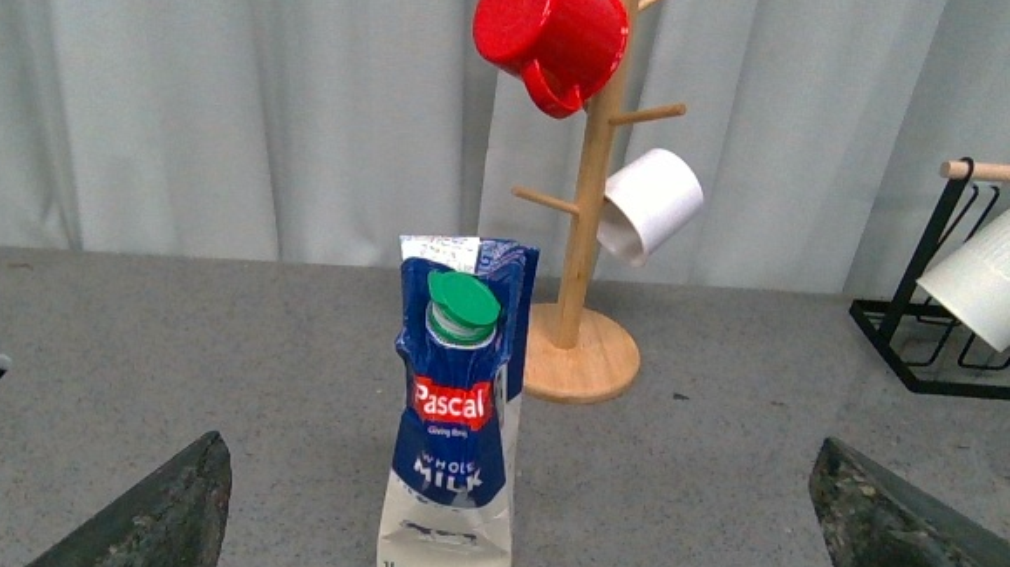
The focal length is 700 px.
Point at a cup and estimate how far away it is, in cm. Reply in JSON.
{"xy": [655, 194], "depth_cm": 51.4}
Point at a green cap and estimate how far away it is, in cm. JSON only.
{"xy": [464, 307], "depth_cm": 29.6}
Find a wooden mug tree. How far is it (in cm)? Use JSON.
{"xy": [581, 360], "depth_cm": 58.0}
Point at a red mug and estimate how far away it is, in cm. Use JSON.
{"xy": [553, 32], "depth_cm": 38.9}
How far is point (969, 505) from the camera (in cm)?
48.3
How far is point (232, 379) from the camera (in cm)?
55.4
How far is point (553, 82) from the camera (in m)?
0.41
